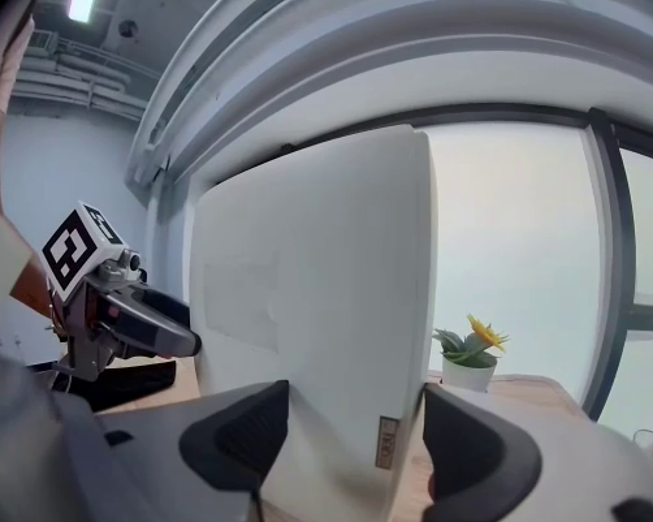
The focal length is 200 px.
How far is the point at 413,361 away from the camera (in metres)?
0.068

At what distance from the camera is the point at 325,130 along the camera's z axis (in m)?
1.068

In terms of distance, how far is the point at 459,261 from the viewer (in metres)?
0.715

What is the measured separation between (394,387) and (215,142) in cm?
187.4

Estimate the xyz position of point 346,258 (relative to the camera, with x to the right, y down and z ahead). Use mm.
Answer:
(9, -1, 86)

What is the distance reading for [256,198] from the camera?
0.385ft

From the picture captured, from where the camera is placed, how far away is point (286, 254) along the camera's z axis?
0.338 ft

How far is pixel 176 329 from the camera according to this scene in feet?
0.482

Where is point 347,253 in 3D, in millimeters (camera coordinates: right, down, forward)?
(9, -4, 86)

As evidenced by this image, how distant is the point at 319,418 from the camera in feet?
0.282

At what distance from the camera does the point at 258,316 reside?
109 mm

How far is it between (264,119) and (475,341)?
4.305ft

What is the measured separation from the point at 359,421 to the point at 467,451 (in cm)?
5.2

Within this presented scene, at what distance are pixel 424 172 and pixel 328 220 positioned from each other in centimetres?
4.8

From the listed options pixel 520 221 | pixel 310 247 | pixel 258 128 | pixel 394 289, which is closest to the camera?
pixel 394 289

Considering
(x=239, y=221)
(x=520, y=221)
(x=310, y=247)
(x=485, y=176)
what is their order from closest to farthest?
(x=310, y=247), (x=239, y=221), (x=520, y=221), (x=485, y=176)

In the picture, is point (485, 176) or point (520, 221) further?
point (485, 176)

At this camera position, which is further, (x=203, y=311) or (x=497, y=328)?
(x=497, y=328)

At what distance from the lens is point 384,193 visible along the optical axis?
81 millimetres

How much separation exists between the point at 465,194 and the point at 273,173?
90.0cm

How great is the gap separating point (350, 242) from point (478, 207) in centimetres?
89.0

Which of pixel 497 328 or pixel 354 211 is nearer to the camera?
pixel 354 211

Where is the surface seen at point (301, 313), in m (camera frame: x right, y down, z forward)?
(-0.013, 0.026, 0.096)
